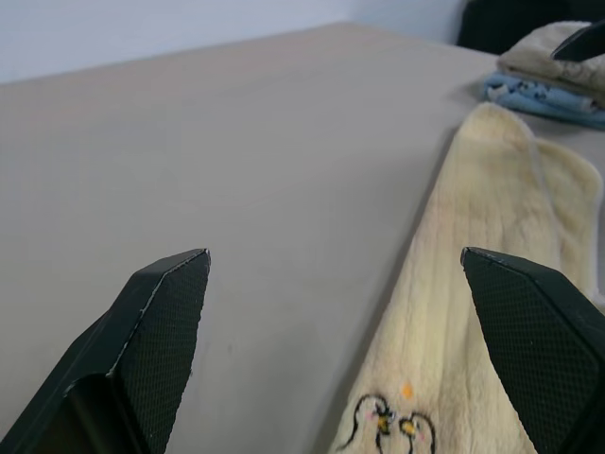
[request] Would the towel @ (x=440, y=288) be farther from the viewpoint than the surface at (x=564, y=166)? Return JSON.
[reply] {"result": false}
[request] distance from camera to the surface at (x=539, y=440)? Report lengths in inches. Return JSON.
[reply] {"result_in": 2.7}
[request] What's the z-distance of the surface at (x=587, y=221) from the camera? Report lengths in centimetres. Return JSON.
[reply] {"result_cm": 29.9}
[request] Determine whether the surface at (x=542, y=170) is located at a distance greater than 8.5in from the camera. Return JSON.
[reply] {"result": true}
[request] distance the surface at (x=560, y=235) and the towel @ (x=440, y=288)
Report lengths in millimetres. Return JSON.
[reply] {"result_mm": 134}
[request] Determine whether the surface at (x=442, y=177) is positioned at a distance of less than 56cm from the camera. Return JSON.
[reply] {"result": true}
